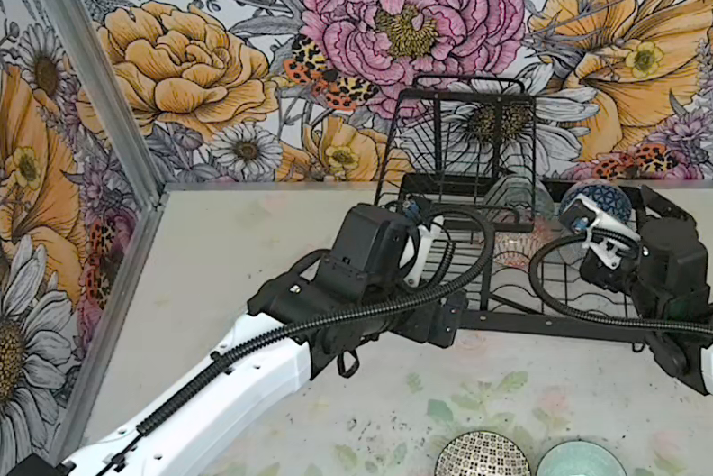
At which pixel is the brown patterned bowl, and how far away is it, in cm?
(482, 475), 89.0 cm
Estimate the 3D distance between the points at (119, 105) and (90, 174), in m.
0.122
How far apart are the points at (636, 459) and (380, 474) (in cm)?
34.3
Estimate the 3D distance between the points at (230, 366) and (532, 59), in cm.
74.9
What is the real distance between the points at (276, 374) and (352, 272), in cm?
12.3
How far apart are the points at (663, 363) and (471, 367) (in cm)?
36.5
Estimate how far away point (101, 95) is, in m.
1.087
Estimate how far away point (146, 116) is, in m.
1.160
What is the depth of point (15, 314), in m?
0.895
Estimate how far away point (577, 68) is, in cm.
109.5
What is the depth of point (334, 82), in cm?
111.3
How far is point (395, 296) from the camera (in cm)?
68.8
